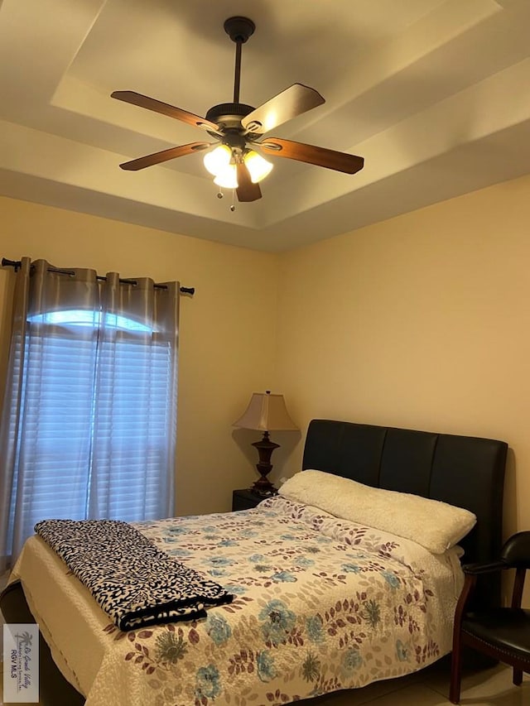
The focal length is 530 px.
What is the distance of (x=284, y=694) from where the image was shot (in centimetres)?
191

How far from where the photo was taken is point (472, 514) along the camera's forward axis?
2.65 metres

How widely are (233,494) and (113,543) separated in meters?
1.89

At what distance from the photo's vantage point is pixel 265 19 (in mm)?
2281

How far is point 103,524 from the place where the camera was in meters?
2.81

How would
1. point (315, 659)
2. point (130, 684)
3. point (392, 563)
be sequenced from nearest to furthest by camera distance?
point (130, 684)
point (315, 659)
point (392, 563)

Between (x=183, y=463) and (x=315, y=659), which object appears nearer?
(x=315, y=659)

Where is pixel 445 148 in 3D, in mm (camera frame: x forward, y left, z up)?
(2648, -901, 1023)

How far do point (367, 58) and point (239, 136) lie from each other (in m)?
0.84

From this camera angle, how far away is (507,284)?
290 cm

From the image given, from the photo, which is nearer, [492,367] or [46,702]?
[46,702]

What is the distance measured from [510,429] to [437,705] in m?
1.36

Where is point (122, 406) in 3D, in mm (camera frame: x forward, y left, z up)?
(3756, 1013, -382)

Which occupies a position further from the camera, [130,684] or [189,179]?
[189,179]

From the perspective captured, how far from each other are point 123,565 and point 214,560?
42cm

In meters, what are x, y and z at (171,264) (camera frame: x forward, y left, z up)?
(4.14, 0.73, 0.69)

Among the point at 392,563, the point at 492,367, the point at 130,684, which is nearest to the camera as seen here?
the point at 130,684

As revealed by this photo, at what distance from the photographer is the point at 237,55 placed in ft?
7.70

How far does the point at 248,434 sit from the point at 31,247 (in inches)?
87.3

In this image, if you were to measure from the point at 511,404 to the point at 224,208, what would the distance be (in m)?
2.33

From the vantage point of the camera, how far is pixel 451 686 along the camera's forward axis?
237 cm

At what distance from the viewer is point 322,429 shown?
3816 mm

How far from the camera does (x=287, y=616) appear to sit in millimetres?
1998
